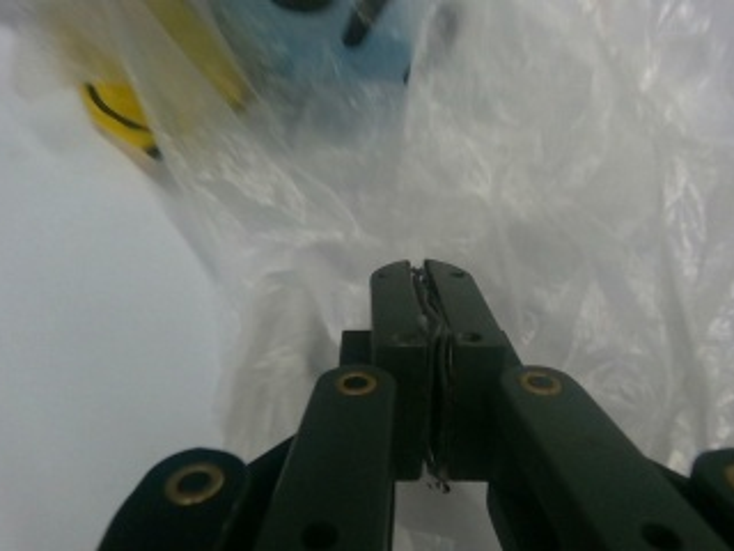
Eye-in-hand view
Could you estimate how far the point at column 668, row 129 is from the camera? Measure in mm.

roughly 124 millimeters

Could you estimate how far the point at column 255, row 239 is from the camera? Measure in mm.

roughly 121 millimeters

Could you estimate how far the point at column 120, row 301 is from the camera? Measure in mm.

roughly 130 millimeters

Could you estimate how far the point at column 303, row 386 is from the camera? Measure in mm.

roughly 95 millimeters

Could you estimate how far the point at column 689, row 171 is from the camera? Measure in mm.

roughly 114 millimeters

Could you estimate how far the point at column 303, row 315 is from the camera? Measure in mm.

roughly 105 millimeters

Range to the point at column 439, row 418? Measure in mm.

roughly 78 millimeters

